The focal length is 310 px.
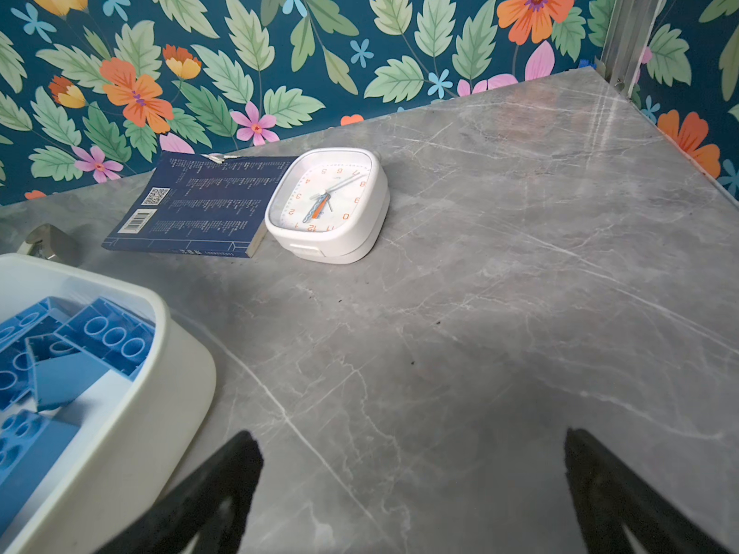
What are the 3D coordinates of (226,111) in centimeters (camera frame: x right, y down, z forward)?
(-18.5, -20.7, 43.4)

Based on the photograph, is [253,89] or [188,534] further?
[253,89]

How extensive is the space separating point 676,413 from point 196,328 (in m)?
0.32

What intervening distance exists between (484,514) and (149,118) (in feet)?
1.80

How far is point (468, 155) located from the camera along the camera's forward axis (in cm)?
29.9

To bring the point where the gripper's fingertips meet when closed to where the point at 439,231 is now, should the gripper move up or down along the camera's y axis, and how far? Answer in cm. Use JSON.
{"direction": "up", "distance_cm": 8.4}

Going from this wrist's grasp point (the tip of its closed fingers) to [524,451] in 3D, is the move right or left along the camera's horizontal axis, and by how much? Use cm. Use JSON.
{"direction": "right", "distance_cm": 6.8}

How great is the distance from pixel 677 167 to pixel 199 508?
1.126 feet

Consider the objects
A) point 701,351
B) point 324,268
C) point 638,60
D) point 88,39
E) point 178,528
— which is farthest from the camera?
point 88,39

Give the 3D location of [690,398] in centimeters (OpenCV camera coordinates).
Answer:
(16.5, 5.9, 13.9)

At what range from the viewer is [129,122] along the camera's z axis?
455 millimetres

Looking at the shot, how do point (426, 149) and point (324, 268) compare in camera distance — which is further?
point (426, 149)

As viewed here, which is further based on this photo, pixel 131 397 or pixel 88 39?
pixel 88 39

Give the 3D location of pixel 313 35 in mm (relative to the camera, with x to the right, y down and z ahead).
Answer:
(-62, -263, 363)

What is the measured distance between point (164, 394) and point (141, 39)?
1.313 feet

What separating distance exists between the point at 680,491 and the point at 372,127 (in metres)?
0.39

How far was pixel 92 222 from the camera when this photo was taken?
416 millimetres

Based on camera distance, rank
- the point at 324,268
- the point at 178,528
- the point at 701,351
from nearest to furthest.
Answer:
the point at 178,528
the point at 701,351
the point at 324,268

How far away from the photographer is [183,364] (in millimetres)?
196

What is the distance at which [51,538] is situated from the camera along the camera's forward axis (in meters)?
0.15

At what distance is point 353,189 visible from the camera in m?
0.26

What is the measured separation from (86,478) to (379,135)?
1.132ft

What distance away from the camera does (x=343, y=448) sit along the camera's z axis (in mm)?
182

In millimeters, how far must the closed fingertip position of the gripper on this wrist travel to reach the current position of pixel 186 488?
55

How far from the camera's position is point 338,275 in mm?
258

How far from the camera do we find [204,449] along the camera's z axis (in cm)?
20.9

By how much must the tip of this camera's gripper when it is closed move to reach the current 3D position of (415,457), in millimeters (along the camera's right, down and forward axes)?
(14, 43, 72)
